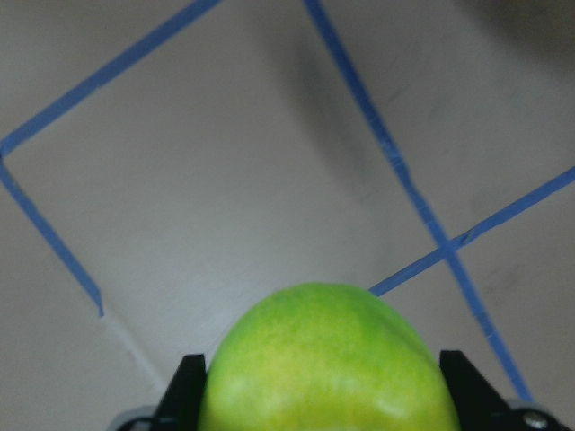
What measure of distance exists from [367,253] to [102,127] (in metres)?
0.219

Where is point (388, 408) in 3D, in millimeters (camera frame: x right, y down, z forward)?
(27, 53, 114)

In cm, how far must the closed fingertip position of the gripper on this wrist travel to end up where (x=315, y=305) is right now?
3.9

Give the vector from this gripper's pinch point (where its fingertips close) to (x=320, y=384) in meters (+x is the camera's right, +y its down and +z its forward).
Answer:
(-0.003, -0.010, -0.043)

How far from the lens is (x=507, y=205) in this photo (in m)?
0.323

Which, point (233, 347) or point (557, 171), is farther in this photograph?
point (557, 171)

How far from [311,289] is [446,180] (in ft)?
0.697

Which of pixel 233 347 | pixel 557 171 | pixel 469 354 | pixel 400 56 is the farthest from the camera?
pixel 469 354

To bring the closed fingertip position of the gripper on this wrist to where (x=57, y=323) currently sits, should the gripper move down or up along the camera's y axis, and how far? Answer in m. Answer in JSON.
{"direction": "down", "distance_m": 0.030}

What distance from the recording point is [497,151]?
31.3 centimetres

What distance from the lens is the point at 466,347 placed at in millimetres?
351

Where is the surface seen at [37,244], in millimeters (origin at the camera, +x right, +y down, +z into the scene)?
(-194, 22, 321)

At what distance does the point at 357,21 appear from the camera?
290 mm

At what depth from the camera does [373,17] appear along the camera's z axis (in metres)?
0.290

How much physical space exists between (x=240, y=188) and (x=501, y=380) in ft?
0.911

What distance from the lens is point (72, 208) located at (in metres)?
0.315

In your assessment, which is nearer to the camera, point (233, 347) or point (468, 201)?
point (233, 347)

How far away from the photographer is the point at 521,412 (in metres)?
0.106

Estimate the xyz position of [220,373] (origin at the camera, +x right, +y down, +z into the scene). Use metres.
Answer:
(-0.021, 0.048, 0.127)

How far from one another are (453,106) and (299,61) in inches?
4.58

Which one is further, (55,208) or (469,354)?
(469,354)

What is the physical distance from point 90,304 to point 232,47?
0.745 feet

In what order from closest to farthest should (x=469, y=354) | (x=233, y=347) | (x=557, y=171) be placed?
(x=233, y=347), (x=557, y=171), (x=469, y=354)

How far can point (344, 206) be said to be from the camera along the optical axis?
320 mm

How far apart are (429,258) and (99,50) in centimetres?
28.8

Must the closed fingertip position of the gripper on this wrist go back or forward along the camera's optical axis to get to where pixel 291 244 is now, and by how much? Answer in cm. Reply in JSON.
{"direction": "forward", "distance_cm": 16.5}

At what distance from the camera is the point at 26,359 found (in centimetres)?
34.3
